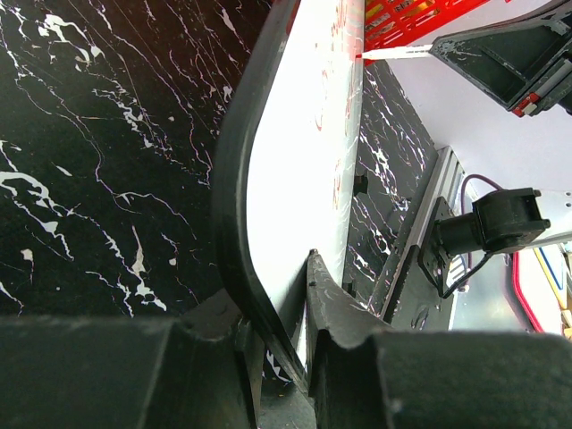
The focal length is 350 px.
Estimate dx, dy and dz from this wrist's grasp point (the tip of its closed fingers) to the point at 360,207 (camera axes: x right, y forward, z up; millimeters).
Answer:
(100, 317, 33)

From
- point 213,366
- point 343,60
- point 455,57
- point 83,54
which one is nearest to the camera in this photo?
point 213,366

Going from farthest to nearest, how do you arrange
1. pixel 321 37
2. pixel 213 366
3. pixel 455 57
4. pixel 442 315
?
1. pixel 442 315
2. pixel 455 57
3. pixel 321 37
4. pixel 213 366

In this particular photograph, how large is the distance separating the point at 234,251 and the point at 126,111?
254mm

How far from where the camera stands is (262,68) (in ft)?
0.252

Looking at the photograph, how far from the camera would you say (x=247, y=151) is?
0.067m

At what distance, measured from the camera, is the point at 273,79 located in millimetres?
79

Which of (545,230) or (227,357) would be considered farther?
(545,230)

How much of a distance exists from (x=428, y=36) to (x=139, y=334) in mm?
805

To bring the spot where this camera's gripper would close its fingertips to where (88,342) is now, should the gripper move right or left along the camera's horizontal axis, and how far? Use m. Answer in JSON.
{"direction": "left", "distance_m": 0.017}

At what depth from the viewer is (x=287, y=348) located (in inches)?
4.00

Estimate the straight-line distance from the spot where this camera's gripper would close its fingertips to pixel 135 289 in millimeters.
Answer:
139

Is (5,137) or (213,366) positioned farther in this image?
(5,137)

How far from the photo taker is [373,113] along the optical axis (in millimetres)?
578

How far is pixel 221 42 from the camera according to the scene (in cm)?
37.5

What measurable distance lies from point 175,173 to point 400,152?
44.0cm

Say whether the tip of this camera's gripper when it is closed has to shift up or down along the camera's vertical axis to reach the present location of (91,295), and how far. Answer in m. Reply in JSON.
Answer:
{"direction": "down", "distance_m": 0.030}

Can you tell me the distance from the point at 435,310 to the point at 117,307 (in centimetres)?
44.7

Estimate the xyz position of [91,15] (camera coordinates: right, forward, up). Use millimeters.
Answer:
(-158, 278, 164)

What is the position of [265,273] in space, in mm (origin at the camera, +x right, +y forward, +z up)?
(-5, 83, -13)

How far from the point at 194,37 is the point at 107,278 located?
25.5 cm

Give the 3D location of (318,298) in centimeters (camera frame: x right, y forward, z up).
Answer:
(0.9, 9.6, -2.2)

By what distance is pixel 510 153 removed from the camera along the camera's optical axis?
2.444 ft

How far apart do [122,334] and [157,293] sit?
0.231 m

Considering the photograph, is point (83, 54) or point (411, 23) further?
point (411, 23)

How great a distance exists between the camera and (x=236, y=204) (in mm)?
66

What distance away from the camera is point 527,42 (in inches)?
10.61
